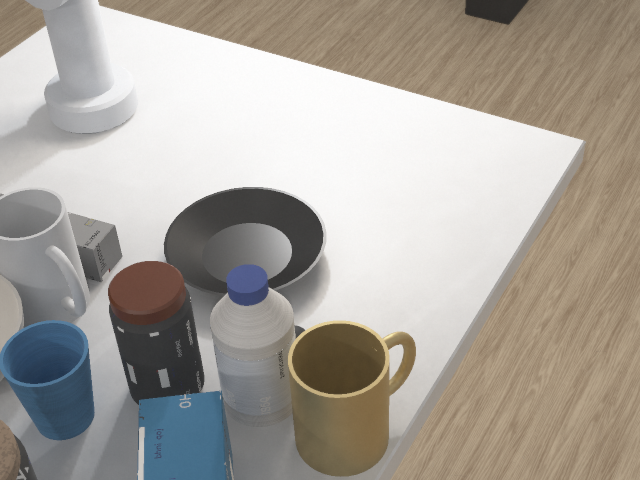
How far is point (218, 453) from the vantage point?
68.6 cm

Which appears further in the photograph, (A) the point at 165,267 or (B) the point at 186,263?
(B) the point at 186,263

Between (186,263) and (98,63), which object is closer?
(186,263)

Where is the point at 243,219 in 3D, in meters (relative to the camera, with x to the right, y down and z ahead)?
(-0.074, -0.020, 0.977)

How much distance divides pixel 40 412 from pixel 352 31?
1823mm

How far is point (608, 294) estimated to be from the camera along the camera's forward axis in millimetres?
1764

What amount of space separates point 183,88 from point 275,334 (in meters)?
0.50

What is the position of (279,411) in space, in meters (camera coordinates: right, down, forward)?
(-0.032, 0.135, 0.794)

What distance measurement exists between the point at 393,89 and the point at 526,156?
0.605 feet

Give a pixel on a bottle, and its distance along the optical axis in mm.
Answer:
(253, 348), 737 mm

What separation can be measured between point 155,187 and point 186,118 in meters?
0.12

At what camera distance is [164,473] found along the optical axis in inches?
26.61

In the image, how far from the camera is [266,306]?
0.74m

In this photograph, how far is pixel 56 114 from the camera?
109.3cm

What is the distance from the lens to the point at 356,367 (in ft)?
2.56

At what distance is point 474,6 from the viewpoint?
2.45m

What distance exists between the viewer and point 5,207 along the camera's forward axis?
0.86 m

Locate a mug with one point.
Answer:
(41, 256)

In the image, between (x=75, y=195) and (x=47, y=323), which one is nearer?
(x=47, y=323)
